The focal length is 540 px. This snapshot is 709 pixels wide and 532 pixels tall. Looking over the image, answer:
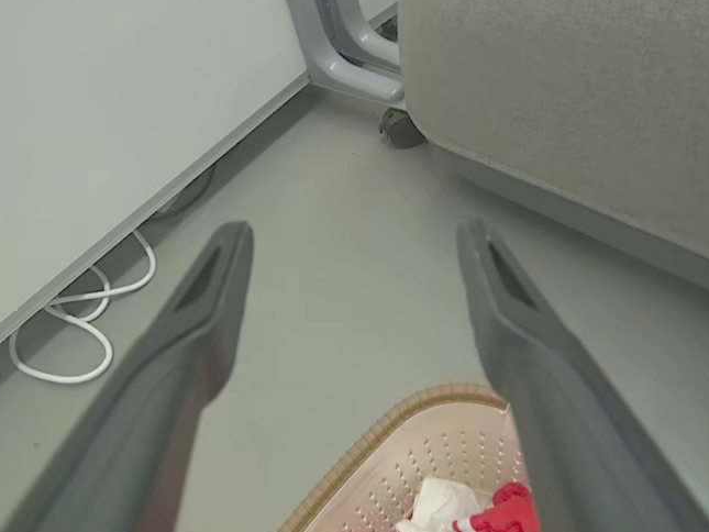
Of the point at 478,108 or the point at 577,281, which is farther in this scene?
the point at 577,281

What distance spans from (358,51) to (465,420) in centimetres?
58.6

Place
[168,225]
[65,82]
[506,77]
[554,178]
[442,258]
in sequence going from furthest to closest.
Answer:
1. [168,225]
2. [442,258]
3. [65,82]
4. [554,178]
5. [506,77]

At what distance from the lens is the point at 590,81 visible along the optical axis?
0.365m

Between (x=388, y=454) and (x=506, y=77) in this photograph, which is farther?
(x=506, y=77)

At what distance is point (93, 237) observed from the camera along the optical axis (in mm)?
620

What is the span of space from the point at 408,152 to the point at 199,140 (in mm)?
275

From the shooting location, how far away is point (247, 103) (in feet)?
2.285

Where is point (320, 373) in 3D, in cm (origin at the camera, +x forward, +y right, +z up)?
(56.4, -3.4, -10.7)

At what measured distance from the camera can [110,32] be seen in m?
0.521

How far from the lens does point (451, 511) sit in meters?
0.373

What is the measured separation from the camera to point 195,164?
679 millimetres

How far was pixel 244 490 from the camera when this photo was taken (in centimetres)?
51.1

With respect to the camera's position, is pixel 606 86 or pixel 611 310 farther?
pixel 611 310

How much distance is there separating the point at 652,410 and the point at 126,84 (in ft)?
1.965

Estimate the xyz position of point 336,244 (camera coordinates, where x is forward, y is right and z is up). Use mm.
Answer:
(656, -21, 27)

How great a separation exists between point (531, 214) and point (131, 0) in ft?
1.607

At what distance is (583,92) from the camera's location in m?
0.376

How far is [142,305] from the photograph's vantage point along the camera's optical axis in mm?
661

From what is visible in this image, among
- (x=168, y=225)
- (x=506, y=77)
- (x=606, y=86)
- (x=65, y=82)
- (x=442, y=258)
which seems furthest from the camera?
(x=168, y=225)

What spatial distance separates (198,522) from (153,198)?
35.9 cm

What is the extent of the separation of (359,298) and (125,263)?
322mm

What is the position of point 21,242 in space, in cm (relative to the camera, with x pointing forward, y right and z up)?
(55.9, -34.3, 2.5)
